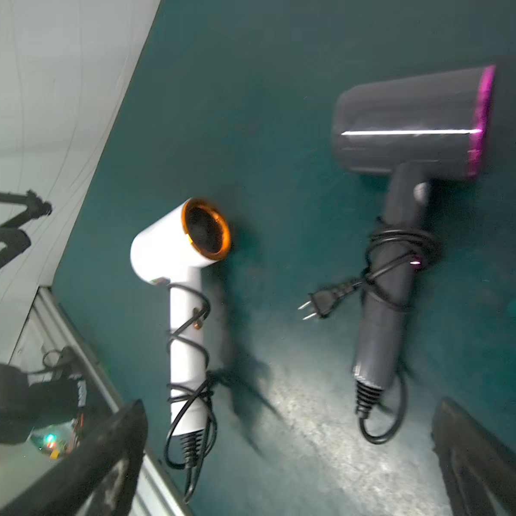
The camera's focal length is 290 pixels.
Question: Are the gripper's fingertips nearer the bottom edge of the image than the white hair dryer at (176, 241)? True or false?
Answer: true

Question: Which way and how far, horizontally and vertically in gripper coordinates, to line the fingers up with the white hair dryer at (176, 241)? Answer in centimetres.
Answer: left by 12.8 centimetres; down by 5.1 centimetres

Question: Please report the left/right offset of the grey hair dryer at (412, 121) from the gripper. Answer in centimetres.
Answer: right by 9.5 centimetres

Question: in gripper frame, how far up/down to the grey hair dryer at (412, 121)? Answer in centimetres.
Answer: up by 7.1 centimetres

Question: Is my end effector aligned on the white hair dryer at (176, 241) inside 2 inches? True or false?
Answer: false

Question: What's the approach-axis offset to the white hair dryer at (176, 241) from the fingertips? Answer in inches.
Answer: 9.3 inches

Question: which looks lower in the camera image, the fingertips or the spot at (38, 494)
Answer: the spot at (38, 494)

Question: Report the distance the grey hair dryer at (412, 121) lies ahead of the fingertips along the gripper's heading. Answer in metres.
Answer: 0.180 metres

